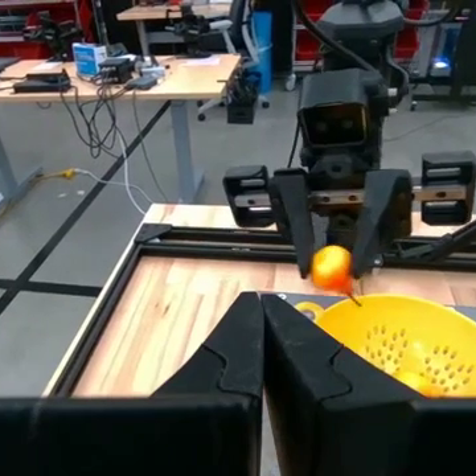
Someone named the side of the tiny orange ball at <331, 259> that the yellow colander at <405, 332> is on and got it wrong. Which side did they name, left or right?
Options: right | left
left
Sweeping the tiny orange ball at <331, 259> closer to the yellow colander at <405, 332>: fingers go on which side of the tiny orange ball at <331, 259>, right or left, in the camera view?
Options: left | right
left
Cropping slivers off the image's upper edge, which object is lost sooner, the yellow colander at <405, 332> or the tiny orange ball at <331, 259>?
Options: the tiny orange ball | the yellow colander
the tiny orange ball
